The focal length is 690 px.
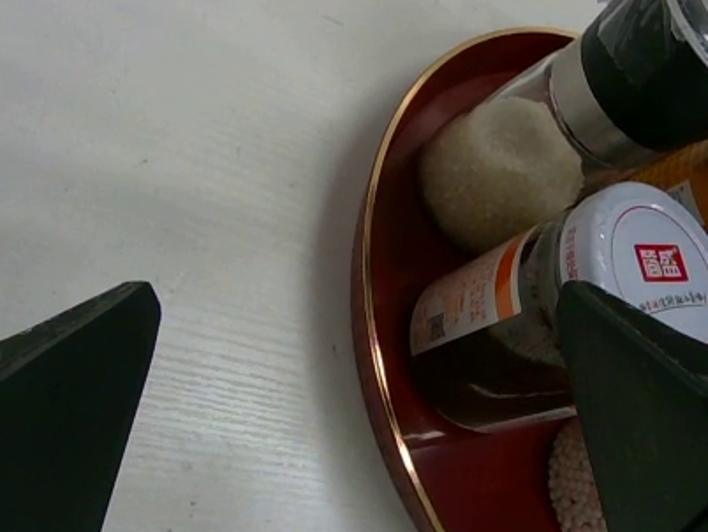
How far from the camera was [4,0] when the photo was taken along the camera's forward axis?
0.754ft

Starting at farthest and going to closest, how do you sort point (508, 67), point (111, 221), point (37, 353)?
point (508, 67) → point (111, 221) → point (37, 353)

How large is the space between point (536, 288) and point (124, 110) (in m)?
0.151

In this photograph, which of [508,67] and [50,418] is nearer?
[50,418]

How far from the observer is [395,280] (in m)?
0.265

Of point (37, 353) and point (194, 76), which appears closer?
point (37, 353)

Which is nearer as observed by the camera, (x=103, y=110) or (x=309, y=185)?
(x=103, y=110)

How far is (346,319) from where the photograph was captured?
0.254m

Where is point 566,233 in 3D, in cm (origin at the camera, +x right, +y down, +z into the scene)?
(6.0, -0.9, 19.1)

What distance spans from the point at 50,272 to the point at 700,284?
7.63 inches

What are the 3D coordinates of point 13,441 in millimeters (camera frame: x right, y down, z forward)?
(-46, 24, 95)

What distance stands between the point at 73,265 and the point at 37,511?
123mm

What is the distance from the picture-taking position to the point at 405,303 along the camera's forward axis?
26.4 cm

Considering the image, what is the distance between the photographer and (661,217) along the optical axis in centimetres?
20.0

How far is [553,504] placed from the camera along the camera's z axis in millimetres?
266

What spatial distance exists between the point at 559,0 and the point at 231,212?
0.856 feet

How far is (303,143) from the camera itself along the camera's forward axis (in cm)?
27.0

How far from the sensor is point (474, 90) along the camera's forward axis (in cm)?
32.1

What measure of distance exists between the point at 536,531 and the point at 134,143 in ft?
0.664

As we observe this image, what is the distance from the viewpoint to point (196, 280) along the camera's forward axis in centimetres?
23.1

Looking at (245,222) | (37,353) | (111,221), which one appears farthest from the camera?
(245,222)

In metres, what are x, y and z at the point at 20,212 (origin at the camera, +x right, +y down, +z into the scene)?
(-0.102, -0.017, 0.211)

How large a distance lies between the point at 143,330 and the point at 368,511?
4.80 inches
